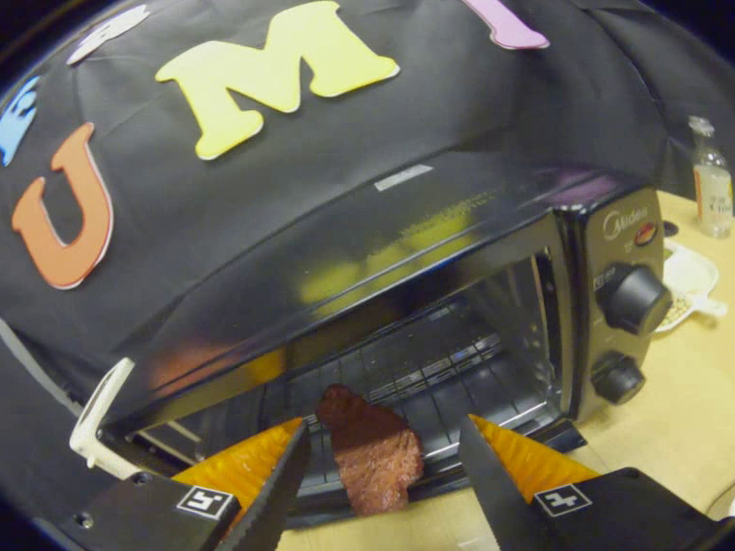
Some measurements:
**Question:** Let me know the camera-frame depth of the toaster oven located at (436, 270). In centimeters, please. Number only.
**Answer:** 9.6

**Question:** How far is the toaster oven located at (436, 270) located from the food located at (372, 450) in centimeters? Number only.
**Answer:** 14.0

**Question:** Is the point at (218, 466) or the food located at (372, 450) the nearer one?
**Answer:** point at (218, 466)

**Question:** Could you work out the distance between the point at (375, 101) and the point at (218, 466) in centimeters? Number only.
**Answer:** 53.8

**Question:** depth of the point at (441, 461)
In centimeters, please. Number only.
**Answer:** 16.3

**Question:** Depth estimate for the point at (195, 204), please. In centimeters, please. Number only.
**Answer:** 42.8

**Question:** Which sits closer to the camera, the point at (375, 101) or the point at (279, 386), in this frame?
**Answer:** point at (279, 386)

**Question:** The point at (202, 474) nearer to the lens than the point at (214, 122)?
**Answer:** Yes

